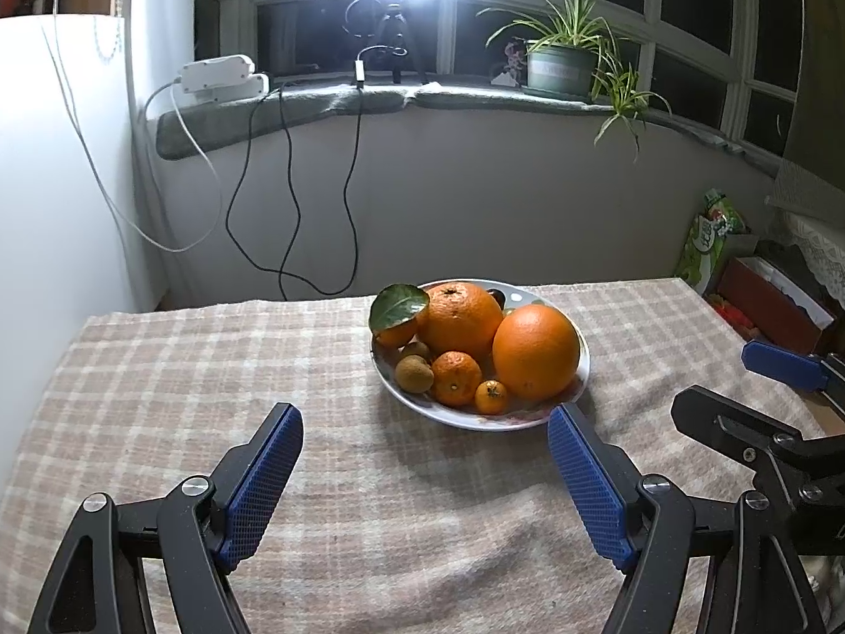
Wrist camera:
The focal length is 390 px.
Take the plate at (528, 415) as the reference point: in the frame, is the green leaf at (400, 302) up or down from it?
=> Up.
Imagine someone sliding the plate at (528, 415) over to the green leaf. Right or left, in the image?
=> Left.
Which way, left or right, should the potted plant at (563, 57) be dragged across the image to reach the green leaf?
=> Left.
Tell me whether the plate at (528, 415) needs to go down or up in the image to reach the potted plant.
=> Up.
